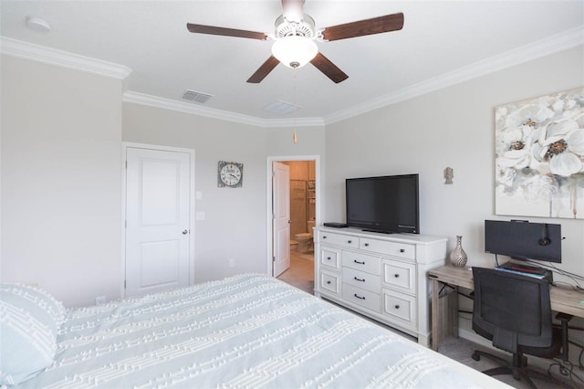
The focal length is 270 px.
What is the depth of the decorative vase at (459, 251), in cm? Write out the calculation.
Edges: (458, 235), (458, 267)
Physical size ≈ 30.1 cm
Size in pixels = 267 − 235 = 32 px
Distance from the camera = focal length × physical size / size in pixels = 270 × 30.1 / 32 = 254.0 cm
